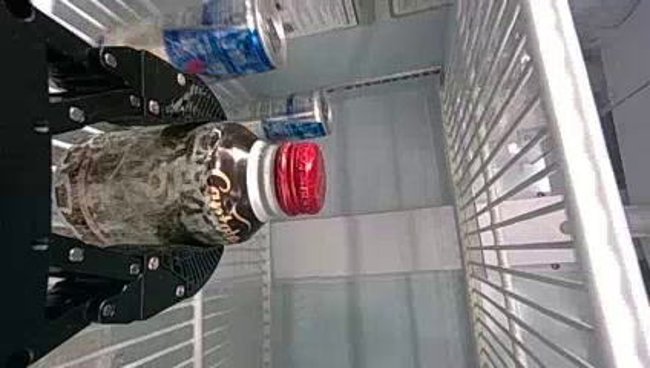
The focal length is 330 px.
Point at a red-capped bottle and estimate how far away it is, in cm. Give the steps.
Location: (181, 184)
Edges: (189, 124), (189, 244)
Size in pixels = 244 − 124 = 120 px
Real size ≈ 5.1 cm
Distance from the camera = focal length × real size ÷ size in pixels = 330 × 5.1 ÷ 120 = 14.0 cm
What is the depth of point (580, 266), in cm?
11.8
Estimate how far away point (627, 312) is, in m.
0.108
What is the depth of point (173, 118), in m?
0.140
